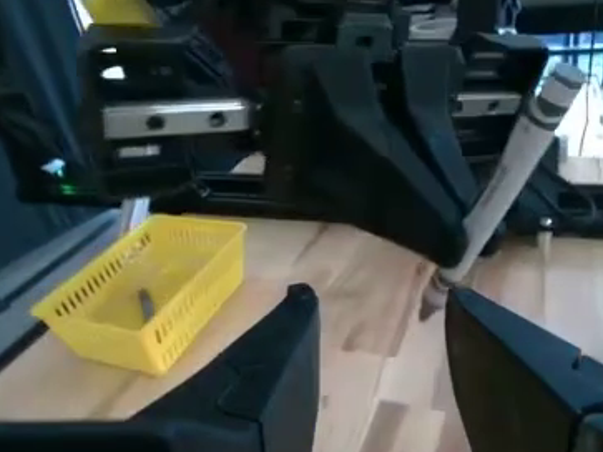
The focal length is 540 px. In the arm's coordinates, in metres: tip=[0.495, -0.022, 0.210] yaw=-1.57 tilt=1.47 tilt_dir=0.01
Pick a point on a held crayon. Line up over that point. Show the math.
Held crayon: pixel (512, 185)
Where the gripper would land: below the image
Gap right in the image ~ 0.033 m
Gap up in the image ~ 0.030 m
Image right, in the arm's axes = (cos(yaw), sin(yaw)) = (cos(-1.57), sin(-1.57)) = (0.001, -1.000)
Image up, in the arm's axes = (-sin(yaw), cos(yaw)) = (1.000, 0.001)
Move = gap right * image right + gap up * image up = 0.033 * (0.001, -1.000) + 0.030 * (1.000, 0.001) = (0.030, -0.033) m
New position = tip + move = (0.495, -0.022) + (0.030, -0.033) = (0.525, -0.055) m
Length of the move = sqrt(0.030**2 + (-0.033)**2) = 0.045 m
Lined up before the move (within 0.02 m)? 0.045 >= 0.02, so no
